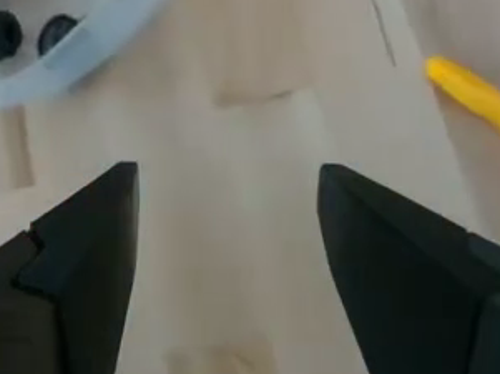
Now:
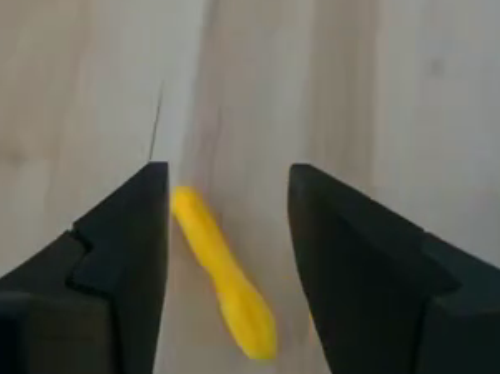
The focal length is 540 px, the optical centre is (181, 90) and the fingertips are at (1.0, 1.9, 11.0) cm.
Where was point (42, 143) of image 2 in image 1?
[297, 77]
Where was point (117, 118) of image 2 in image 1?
[346, 32]
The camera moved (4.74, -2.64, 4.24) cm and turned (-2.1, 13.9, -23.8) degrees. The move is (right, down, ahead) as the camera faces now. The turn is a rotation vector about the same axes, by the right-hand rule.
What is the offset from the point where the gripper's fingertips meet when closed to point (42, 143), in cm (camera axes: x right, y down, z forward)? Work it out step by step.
In image 1: (297, 77)
Lens distortion: small
Corrected for the turn = (297, 77) rotated by (2.1, -13.9, 23.8) degrees = (167, 78)
Disparity in x = 167 - 42 = 125 px
Pixels from centre = 167 - 181 = -14 px
Depth = (focal length * move right - pixels from centre * move ahead) / disparity = (540 * 4.74 - (-14) * 4.24) / 125 = (2559.6 - (-59.36)) / 125 = 2618.96 / 125 = 21.0 cm
Right of the camera = (x - centre x) * depth / focal length = (42 - 181) * 21.0 / 540 = -5.4 cm
Down from the camera = (y - centre y) * depth / focal length = (143 - 90) * 21.0 / 540 = 2.1 cm
From the fingertips = (right, down, depth) - fingertips = (-5.4, 2.1, 21.0) - (1.0, 1.9, 11.0) = (-6.4, 0.2, 10.0) cm
Between the fingers? no
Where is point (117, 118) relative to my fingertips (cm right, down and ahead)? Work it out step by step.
In image 1: (346, 32)
Lens distortion: small
Corrected for the turn = (346, 32) rotated by (2.1, -13.9, 23.8) degrees = (227, 58)
Disparity in x = 227 - 117 = 110 px
Pixels from centre = 227 - 181 = 46 px
Depth = (focal length * move right - pixels from centre * move ahead) / disparity = (540 * 4.74 - 46 * 4.24) / 110 = (2559.6 - 195.04) / 110 = 2364.56 / 110 = 21.5 cm
Right of the camera = (x - centre x) * depth / focal length = (117 - 181) * 21.5 / 540 = -2.5 cm
Down from the camera = (y - centre y) * depth / focal length = (118 - 90) * 21.5 / 540 = 1.1 cm
From the fingertips = (right, down, depth) - fingertips = (-2.5, 1.1, 21.5) - (1.0, 1.9, 11.0) = (-3.5, -0.8, 10.5) cm
Between the fingers? no
